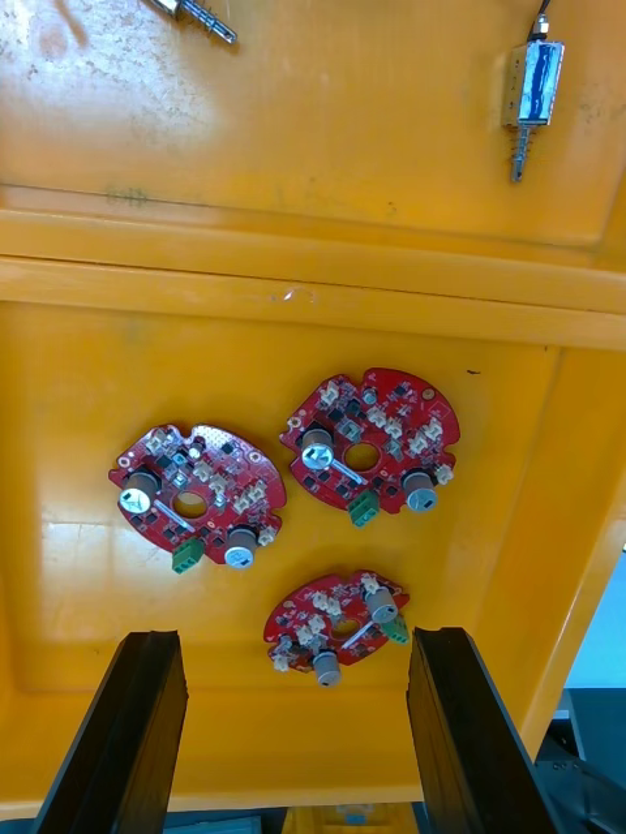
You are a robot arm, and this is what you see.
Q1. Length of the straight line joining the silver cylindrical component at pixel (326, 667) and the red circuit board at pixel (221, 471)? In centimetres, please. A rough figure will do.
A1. 16 centimetres

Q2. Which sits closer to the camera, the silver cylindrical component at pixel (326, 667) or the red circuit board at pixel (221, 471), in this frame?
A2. the red circuit board

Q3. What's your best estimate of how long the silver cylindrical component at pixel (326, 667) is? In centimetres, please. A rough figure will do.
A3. 2 centimetres

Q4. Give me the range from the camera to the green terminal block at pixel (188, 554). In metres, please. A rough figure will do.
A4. 0.28 metres

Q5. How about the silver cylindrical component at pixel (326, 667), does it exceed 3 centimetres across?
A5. no

